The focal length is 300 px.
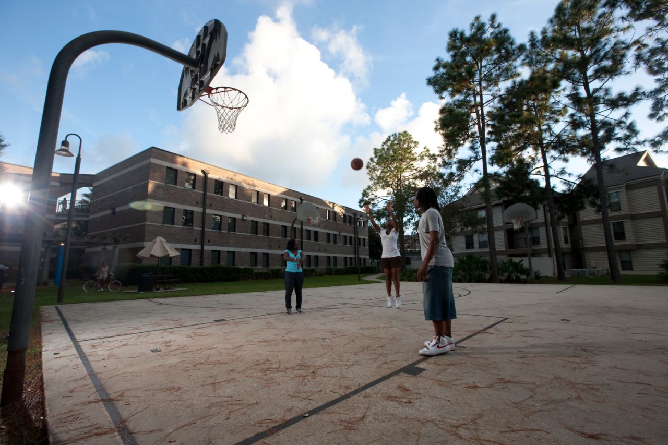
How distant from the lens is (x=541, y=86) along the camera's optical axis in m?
17.3

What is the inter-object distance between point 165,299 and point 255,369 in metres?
8.78

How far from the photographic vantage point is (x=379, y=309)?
20.4ft

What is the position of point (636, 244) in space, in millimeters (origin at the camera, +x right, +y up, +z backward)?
(26589, -1970, -26594)

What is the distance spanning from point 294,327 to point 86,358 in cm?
241

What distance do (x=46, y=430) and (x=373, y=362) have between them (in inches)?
91.6

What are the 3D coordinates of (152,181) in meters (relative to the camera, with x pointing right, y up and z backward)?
(-14.33, 3.21, -23.88)

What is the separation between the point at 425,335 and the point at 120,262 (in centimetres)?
2788

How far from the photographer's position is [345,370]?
2617 mm

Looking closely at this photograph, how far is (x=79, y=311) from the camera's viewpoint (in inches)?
284

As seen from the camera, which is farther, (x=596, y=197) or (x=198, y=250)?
(x=198, y=250)

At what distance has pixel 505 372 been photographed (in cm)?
250

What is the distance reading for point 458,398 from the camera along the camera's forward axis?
2.04 metres

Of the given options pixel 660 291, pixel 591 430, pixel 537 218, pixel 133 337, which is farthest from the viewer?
pixel 537 218

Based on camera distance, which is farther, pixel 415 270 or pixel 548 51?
pixel 415 270

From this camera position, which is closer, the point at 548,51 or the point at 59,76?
the point at 59,76

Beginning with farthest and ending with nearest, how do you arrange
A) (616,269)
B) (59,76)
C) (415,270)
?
1. (415,270)
2. (616,269)
3. (59,76)

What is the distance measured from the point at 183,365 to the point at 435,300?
8.45 ft

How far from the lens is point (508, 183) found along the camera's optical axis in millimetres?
19172

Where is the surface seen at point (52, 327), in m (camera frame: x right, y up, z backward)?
(-4.68, -1.74, -5.04)

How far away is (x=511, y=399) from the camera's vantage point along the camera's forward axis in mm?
2010

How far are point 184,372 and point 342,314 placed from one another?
3408mm

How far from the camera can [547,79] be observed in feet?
56.4
